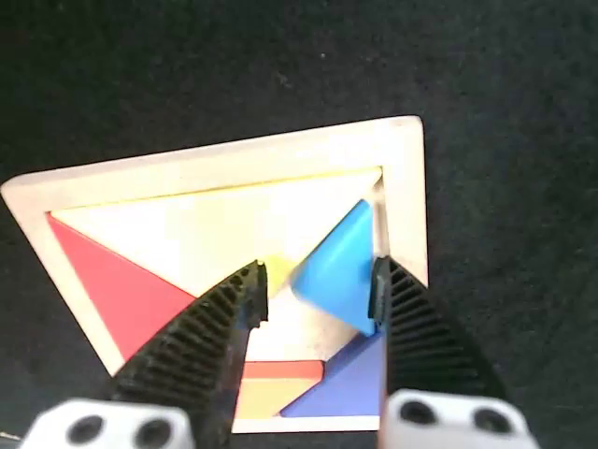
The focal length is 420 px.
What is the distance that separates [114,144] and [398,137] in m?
0.083

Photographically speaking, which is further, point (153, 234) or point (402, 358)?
point (153, 234)

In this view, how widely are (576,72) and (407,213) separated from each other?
0.055 m

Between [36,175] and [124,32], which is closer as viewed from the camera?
[124,32]

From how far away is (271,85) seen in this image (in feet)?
0.379

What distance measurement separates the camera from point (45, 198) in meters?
0.130

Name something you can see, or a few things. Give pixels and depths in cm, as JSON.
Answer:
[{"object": "light-blue triangle", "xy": [338, 275], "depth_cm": 13.2}, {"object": "wooden tray", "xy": [404, 187], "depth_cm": 11.9}]

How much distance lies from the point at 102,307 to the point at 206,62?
3.69 inches

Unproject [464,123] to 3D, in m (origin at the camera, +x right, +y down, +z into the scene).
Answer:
(0.047, -0.026, 0.117)

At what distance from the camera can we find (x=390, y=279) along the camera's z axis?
0.385 feet

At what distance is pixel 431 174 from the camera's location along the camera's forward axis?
12.4cm

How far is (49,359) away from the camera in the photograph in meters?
0.173

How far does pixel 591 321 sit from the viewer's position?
146mm

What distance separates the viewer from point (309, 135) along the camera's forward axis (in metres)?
0.116

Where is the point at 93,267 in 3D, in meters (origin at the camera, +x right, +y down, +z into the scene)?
(-0.067, 0.017, 0.142)

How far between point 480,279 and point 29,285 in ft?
0.516

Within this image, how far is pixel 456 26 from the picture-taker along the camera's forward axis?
10.5 centimetres

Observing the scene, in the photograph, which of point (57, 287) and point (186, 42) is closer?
point (186, 42)
